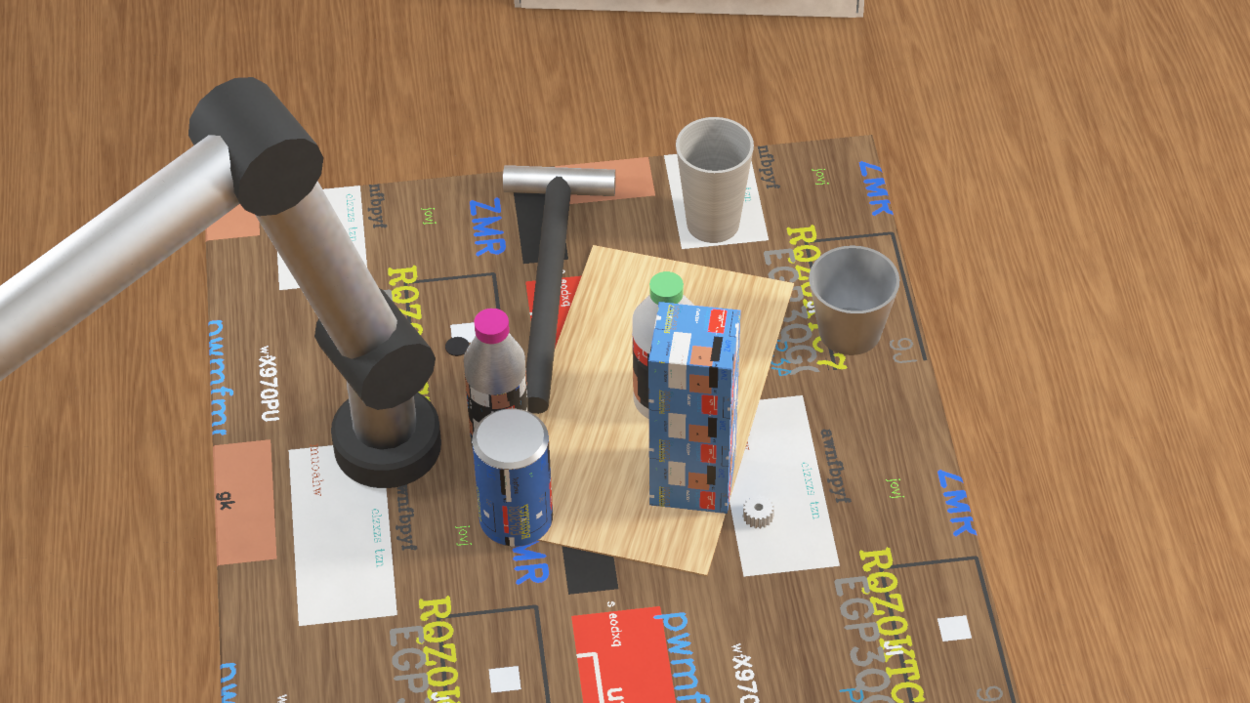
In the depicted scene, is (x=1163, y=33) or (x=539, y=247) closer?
(x=539, y=247)

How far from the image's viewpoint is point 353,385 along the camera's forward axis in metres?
2.30

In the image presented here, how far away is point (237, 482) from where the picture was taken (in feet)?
7.92

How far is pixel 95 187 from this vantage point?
148.88 inches

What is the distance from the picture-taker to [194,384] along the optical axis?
3.55 meters

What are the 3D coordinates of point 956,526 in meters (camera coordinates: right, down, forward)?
(0.296, 0.157, 2.372)

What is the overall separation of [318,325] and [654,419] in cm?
30.6

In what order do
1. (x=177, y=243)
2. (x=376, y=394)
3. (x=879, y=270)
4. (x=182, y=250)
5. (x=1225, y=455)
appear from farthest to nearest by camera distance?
(x=182, y=250) > (x=1225, y=455) > (x=879, y=270) > (x=376, y=394) > (x=177, y=243)

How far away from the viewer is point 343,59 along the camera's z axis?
3944mm

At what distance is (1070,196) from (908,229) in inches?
9.48

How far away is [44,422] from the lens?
3.51m

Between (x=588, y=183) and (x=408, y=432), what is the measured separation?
0.36 meters

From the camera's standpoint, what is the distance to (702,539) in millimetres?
2364

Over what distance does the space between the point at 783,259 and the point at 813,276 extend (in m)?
0.11

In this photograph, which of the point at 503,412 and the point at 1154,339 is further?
the point at 1154,339

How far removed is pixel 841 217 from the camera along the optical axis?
2614 mm

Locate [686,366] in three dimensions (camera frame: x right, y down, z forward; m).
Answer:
(0.051, 0.013, 2.230)
